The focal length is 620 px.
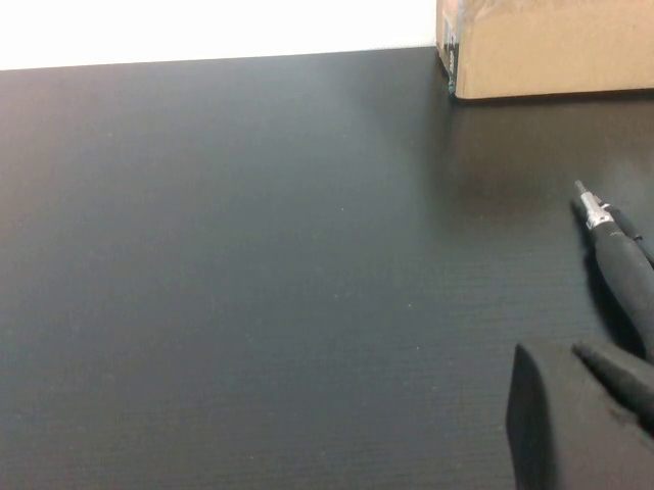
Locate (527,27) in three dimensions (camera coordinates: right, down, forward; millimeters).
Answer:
(143, -163, 438)

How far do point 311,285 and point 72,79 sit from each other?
36.5 centimetres

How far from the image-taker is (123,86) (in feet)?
1.83

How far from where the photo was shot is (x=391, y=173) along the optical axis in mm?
427

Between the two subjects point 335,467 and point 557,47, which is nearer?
point 335,467

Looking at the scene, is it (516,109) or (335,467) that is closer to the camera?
(335,467)

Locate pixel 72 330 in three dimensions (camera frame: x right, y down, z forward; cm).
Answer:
(-13.4, 3.8, 33.3)

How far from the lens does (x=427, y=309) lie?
0.33m

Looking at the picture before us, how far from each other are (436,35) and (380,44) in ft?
0.17

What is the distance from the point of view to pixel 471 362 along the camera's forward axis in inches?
11.82

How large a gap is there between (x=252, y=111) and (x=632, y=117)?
28.9 cm

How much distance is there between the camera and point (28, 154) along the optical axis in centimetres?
47.5

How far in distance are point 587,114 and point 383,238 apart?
8.27 inches

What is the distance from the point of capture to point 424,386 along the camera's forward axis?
292mm

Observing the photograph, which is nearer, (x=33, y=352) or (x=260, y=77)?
(x=33, y=352)

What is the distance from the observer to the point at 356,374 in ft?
0.98

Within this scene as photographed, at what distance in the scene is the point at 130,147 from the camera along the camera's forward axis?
0.47m

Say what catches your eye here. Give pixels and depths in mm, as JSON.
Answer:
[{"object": "black-handled pliers", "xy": [621, 256], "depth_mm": 322}]
